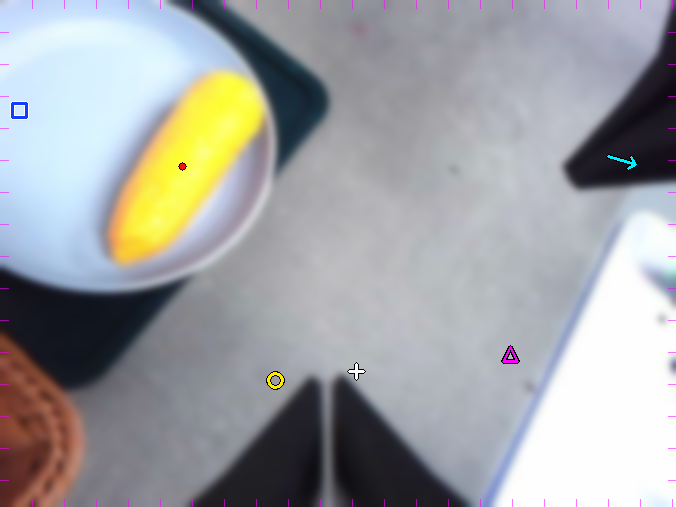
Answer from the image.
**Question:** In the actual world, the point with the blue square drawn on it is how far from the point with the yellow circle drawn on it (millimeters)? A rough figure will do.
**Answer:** Roughly 229 millimeters.

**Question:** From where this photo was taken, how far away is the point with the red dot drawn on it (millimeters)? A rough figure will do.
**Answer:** Roughly 372 millimeters.

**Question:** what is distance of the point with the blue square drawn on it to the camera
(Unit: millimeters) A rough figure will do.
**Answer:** Roughly 395 millimeters.

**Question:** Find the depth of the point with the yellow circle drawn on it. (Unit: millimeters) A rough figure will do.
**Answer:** Roughly 390 millimeters.

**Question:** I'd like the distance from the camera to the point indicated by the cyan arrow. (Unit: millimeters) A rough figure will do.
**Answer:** Roughly 264 millimeters.

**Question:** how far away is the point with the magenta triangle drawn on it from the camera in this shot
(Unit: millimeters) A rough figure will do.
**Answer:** Roughly 445 millimeters.

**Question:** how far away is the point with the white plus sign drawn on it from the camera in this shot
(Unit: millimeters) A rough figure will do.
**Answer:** Roughly 408 millimeters.

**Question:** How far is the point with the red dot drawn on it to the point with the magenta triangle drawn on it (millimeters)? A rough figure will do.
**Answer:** Roughly 250 millimeters.

